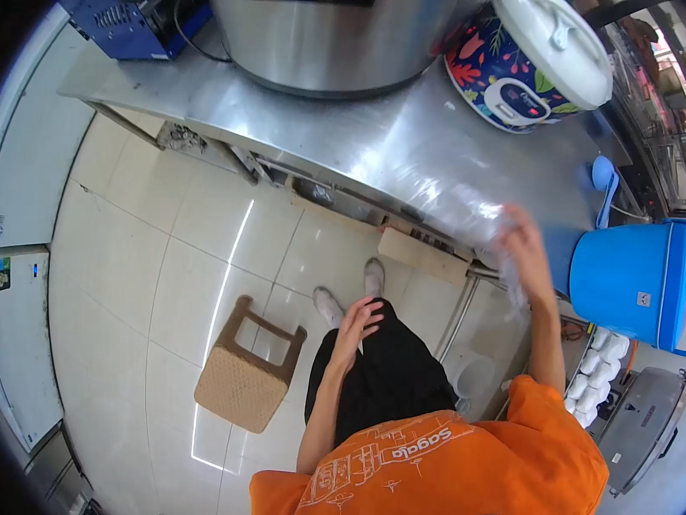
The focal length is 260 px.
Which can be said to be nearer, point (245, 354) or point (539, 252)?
point (539, 252)

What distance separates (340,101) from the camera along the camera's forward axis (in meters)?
0.355

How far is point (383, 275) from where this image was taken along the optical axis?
3.976 ft

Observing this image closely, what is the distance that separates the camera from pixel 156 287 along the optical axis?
112.6 cm

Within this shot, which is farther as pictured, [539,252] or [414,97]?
[414,97]

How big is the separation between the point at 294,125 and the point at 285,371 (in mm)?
774

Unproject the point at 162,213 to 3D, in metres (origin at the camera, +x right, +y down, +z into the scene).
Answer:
(-0.919, -0.220, 1.086)

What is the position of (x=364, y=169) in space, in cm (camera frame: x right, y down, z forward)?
(3.0, -13.0, 37.5)

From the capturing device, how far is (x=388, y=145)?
0.375 metres

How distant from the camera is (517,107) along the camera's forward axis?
0.290 metres

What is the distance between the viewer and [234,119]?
33.1 centimetres

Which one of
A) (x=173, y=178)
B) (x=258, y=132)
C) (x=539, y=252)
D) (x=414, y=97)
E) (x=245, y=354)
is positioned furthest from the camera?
(x=173, y=178)

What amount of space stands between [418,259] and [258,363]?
65.0 centimetres

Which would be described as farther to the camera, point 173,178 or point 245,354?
point 173,178

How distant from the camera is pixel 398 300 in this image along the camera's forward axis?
1249 mm

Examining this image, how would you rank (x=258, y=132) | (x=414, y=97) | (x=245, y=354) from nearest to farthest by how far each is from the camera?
(x=258, y=132) → (x=414, y=97) → (x=245, y=354)

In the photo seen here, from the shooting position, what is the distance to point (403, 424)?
29.4 centimetres

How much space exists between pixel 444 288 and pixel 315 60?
3.630ft

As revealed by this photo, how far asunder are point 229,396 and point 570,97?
1.131m

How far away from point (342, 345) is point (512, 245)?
0.301 meters

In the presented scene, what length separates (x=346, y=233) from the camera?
1283 millimetres

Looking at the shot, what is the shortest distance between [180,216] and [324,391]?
3.887 ft

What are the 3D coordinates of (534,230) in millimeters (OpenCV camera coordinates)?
(231, -34, 257)
